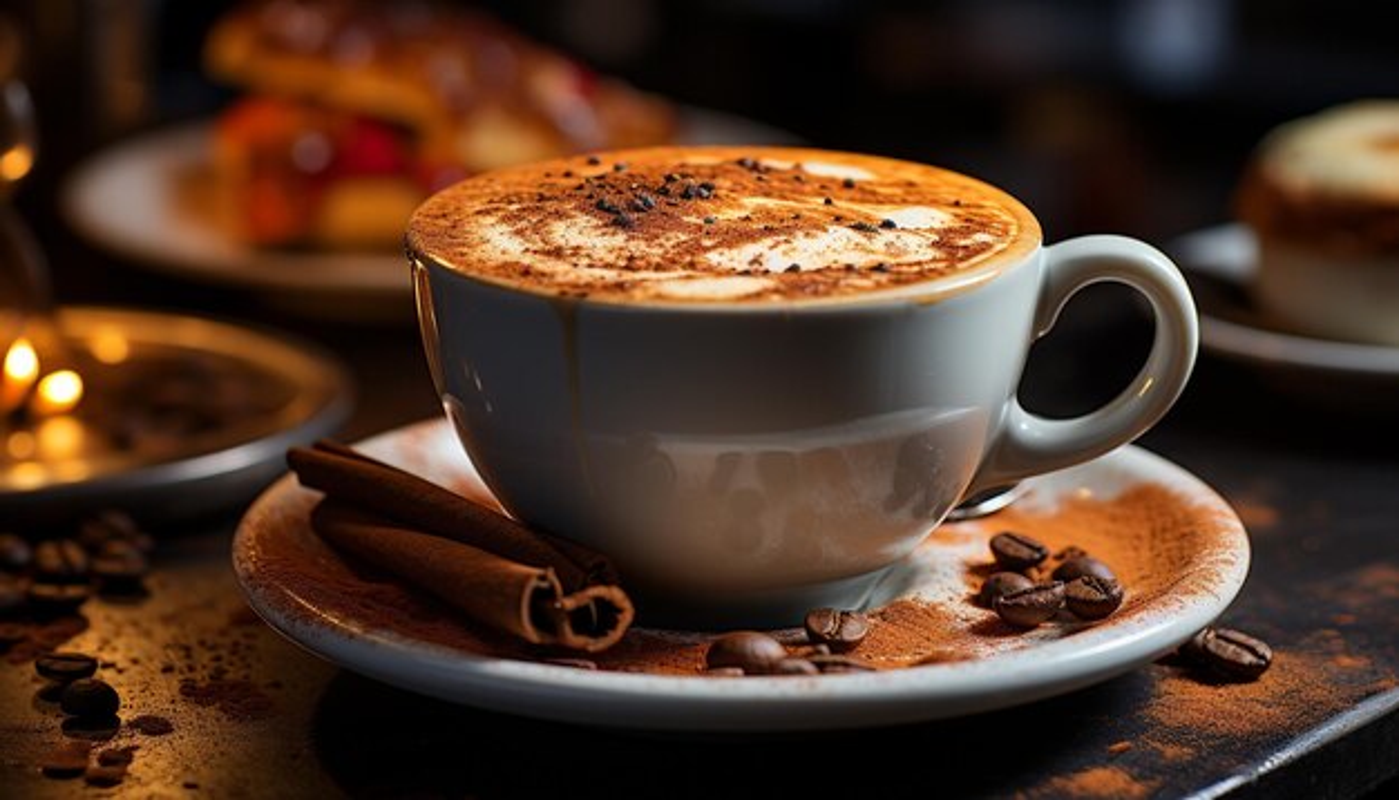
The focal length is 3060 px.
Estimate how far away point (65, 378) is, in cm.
63.6
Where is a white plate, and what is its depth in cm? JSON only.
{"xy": [752, 707], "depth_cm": 41.9}
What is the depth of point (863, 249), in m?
0.458
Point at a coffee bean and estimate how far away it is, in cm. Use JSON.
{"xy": [1228, 653], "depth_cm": 48.0}
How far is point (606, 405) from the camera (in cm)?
44.6
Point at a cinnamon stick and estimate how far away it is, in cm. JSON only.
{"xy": [443, 512], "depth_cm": 47.8}
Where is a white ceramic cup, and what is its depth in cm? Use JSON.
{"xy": [778, 421], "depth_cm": 44.5}
